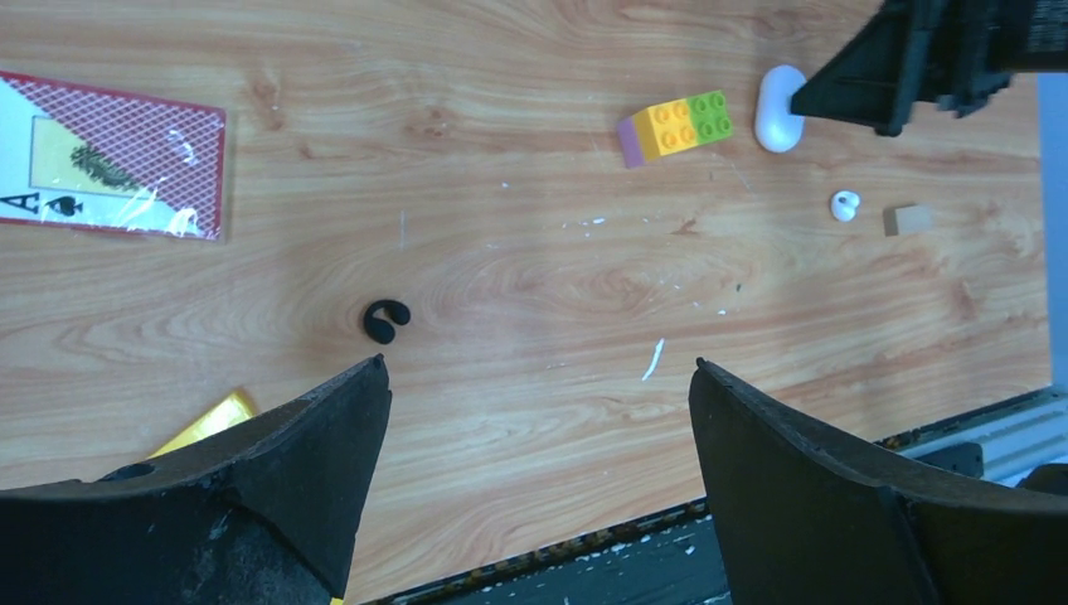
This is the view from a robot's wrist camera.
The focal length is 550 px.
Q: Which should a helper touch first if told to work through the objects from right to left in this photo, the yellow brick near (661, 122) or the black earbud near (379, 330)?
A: The yellow brick
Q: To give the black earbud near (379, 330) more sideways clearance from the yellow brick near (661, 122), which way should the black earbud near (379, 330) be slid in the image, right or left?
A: Left
